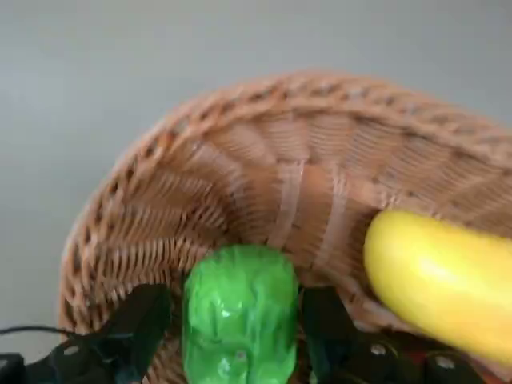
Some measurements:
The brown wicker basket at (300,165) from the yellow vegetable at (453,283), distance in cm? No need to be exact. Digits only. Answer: 10
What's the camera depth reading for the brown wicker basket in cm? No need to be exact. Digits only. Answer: 20
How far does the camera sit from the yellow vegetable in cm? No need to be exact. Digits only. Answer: 15
